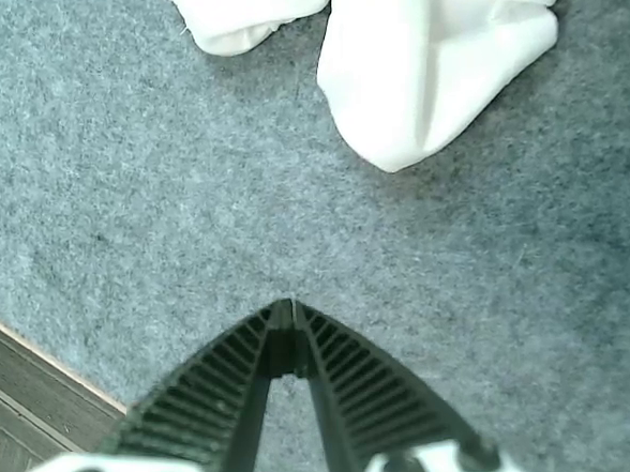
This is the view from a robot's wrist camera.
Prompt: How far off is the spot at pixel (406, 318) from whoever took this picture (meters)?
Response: Roughly 0.197 meters.

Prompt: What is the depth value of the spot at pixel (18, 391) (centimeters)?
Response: Roughly 128.7 centimeters.

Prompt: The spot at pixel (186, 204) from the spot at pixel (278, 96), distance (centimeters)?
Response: Roughly 6.8 centimeters.

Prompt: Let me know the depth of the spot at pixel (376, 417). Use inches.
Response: Roughly 3.4 inches.

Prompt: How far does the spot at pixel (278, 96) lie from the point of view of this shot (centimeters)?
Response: Roughly 20.8 centimeters.

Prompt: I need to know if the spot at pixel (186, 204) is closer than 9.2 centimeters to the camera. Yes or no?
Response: No.

